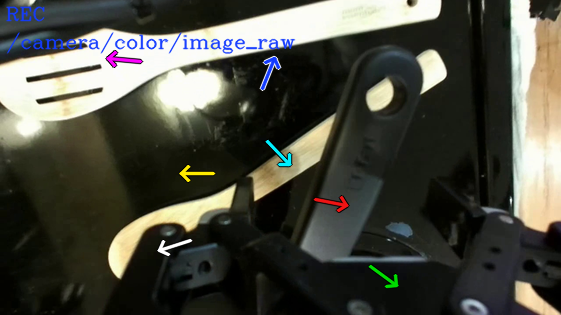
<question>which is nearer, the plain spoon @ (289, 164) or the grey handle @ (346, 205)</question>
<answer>The grey handle is nearer.</answer>
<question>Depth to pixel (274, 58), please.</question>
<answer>Maybe 23 cm.</answer>
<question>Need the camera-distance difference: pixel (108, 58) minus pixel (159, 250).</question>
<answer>The gap is 11 cm.</answer>
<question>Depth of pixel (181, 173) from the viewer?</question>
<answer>24 cm.</answer>
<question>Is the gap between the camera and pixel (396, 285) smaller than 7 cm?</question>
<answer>No</answer>
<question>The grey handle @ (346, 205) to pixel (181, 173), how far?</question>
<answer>Looks like 13 cm.</answer>
